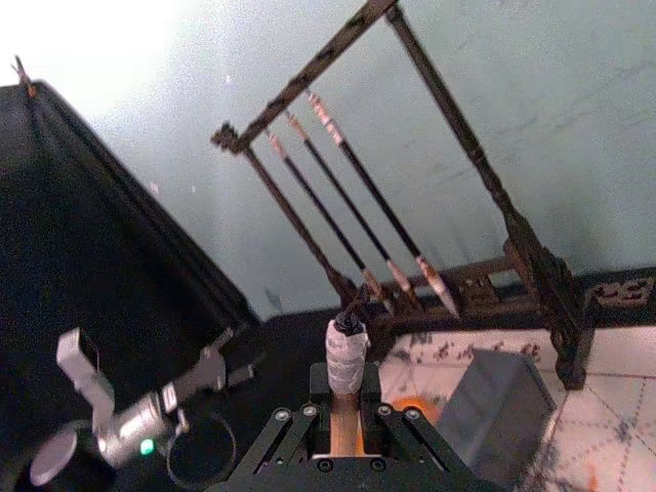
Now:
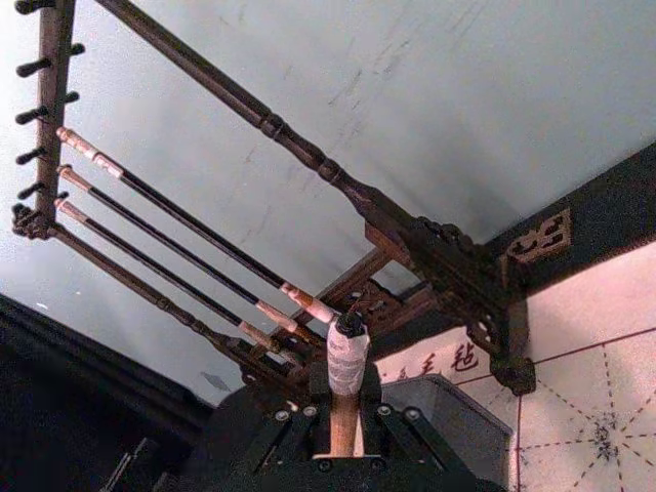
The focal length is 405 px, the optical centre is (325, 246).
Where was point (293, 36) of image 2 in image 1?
[496, 75]
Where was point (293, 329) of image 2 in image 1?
[407, 288]
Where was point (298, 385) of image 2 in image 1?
[378, 329]
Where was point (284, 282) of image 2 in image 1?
[420, 254]
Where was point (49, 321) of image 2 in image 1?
[153, 202]
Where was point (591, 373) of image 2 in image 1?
[629, 392]
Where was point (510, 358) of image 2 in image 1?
[574, 364]
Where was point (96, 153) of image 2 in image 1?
[330, 120]
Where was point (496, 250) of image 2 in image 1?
[583, 286]
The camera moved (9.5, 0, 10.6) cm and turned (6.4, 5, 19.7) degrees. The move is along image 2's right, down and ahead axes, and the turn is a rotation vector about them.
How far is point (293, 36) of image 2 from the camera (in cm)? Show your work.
Same point in image 1: (496, 75)
Lens distortion: small
Without the rotation = (496, 75) rotated by (-6.4, -5, -19.7) degrees = (395, 91)
Shift in x = 395 - 293 = 102 px
Pixels from centre = 395 - 325 = 70 px
Depth = (focal length · move right - pixels from centre · move ahead) / shift = (405 · 9.5 - 70 · 10.6) / 102 = (3847.5 - 742) / 102 = 3105.5 / 102 = 30.4 cm
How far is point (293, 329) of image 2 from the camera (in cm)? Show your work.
Same point in image 1: (407, 288)
Lens distortion: small
Without the rotation = (407, 288) rotated by (-6.4, -5, -19.7) degrees = (389, 308)
Shift in x = 389 - 293 = 96 px
Pixels from centre = 389 - 325 = 64 px
Depth = (focal length · move right - pixels from centre · move ahead) / shift = (405 · 9.5 - 64 · 10.6) / 96 = (3847.5 - 678.4) / 96 = 3169.1 / 96 = 33.0 cm
